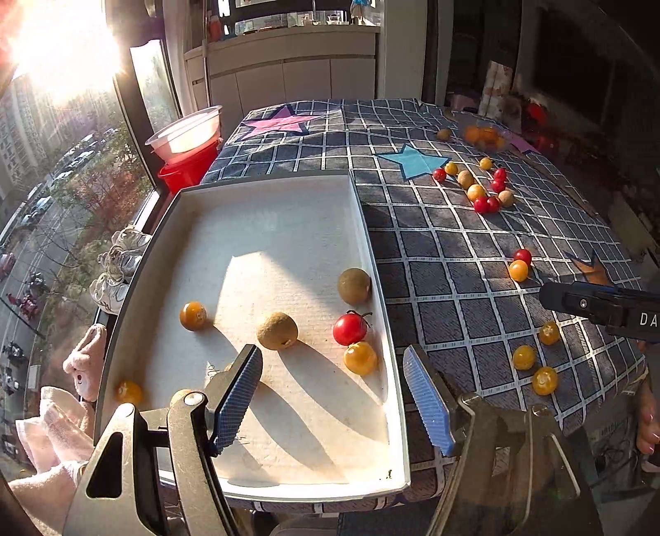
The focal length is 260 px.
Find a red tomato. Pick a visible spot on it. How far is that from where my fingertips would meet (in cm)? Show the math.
Where the fingertips would meet: pixel (332, 348), depth: about 13.1 cm
Red tomato: pixel (349, 330), depth: about 16.5 cm
Forward = object depth - fingertip depth = 16.5 - 13.1 = 3.4 cm
Right of the fingertips: about 1.1 cm
Down from the fingertips: about -0.3 cm
Total distance = sqrt(forward^2 + right^2 + down^2) = sqrt(3.4^2 + 1.1^2 + (-0.3)^2) = 3.6 cm
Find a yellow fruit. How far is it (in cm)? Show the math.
Position in the image: (361, 360)
Opposite edges: (346, 367), (373, 350)
Apparent size = sqrt((373 - 346)^2 + (367 - 350)^2) = 32 px
True size: about 2.0 cm
Distance from the camera = focal length * true size / apparent size = 260 * 2.0 / 32 = 16.2 cm
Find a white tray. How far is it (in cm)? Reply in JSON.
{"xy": [258, 246], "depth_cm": 23.7}
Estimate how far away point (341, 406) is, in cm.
15.0
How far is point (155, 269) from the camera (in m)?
0.203
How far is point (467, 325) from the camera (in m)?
0.186
